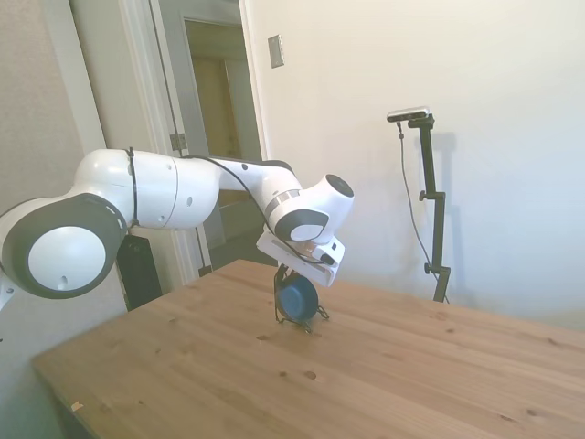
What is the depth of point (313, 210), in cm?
67.2
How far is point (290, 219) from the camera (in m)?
0.652
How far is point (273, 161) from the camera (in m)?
0.732
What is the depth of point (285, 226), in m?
0.657
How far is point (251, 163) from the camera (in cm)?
70.3
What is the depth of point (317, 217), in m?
0.675
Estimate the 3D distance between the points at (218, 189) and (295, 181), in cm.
20.7
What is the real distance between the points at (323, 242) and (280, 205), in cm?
14.9
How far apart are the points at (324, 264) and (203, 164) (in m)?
0.367
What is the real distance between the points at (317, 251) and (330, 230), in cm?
6.2
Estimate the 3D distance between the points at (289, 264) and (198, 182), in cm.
38.8
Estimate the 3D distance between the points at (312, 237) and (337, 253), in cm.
11.8
